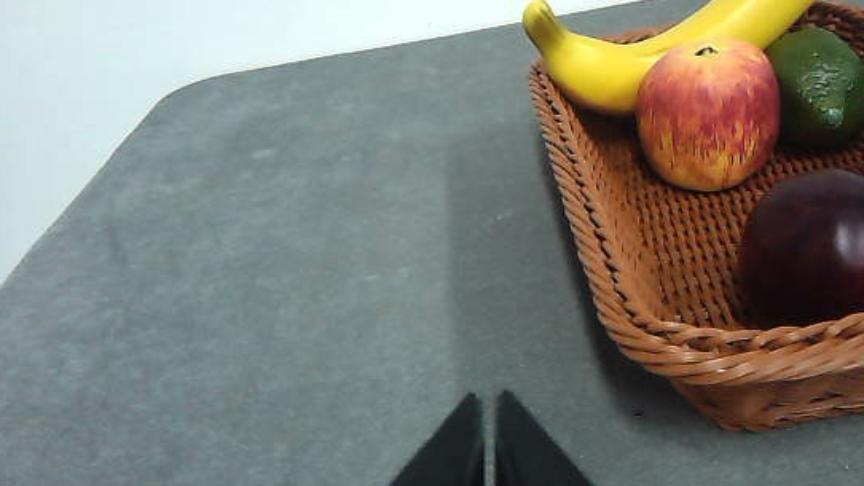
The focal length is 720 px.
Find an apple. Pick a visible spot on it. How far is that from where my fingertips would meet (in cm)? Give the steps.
Where the fingertips would meet: at (496, 413), depth ≈ 12.3 cm
Apple: at (710, 113), depth ≈ 34.0 cm
Ahead = object depth - fingertip depth = 34.0 - 12.3 = 21.7 cm
Right of the fingertips ≈ 10.2 cm
Down from the fingertips ≈ -8.9 cm
Distance = √(ahead² + right² + down²) = √(21.7² + 10.2² + (-8.9)²) = 25.6 cm
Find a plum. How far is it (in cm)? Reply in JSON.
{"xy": [832, 247], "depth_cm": 24.3}
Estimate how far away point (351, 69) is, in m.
0.682
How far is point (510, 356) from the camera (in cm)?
31.2
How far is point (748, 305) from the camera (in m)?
0.300
